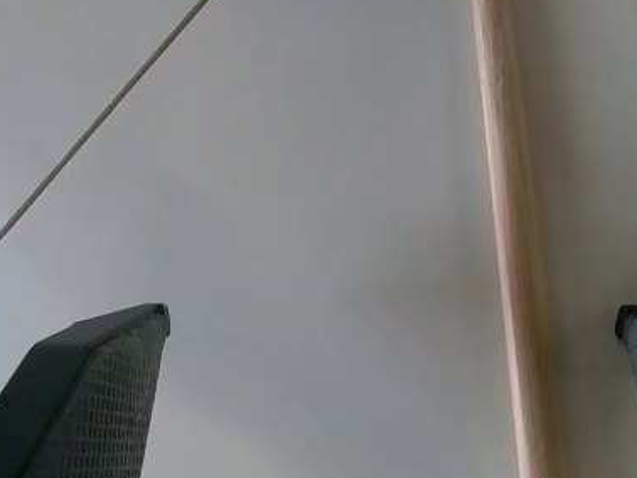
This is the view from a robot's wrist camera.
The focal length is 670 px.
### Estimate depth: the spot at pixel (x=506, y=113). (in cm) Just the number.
10.9

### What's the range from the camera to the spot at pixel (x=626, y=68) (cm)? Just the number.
10.4

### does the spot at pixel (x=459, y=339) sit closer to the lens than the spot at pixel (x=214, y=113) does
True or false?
true

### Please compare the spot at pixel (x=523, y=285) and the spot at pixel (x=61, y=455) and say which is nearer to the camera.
spot at pixel (x=61, y=455)

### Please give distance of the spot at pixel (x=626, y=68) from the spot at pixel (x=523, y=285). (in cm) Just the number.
3.7

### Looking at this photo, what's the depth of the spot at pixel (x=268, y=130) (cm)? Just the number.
12.5

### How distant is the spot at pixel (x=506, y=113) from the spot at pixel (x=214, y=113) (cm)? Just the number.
5.4

